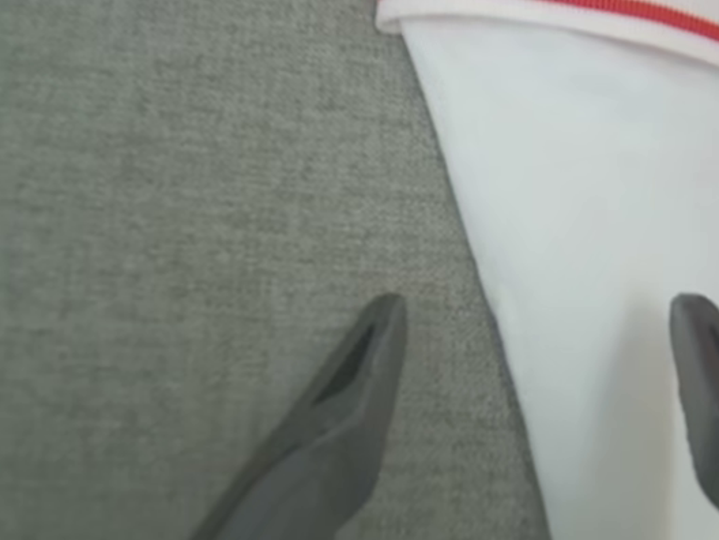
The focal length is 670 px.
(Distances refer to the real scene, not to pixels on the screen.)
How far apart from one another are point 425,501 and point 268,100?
65mm

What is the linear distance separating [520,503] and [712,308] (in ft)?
0.13

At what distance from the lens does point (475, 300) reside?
0.10 meters

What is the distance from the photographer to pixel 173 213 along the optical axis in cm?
10.4

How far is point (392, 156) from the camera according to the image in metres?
0.11

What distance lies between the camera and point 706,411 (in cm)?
7.6

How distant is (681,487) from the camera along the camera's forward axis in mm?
99

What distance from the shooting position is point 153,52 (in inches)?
4.36

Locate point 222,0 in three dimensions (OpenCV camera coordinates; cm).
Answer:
(-2.2, -4.4, 11.4)

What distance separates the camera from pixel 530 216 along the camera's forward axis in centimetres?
10.6

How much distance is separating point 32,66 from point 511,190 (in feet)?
0.24

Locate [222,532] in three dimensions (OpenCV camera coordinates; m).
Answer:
(-0.013, 0.025, 0.069)

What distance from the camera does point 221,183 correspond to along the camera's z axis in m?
0.10

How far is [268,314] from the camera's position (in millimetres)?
101

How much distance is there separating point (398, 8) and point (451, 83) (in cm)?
1.6

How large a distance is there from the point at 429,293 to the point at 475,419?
20 mm

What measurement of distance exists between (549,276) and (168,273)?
0.184 ft

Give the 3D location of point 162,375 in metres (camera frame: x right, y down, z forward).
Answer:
(-0.025, 0.014, 0.098)
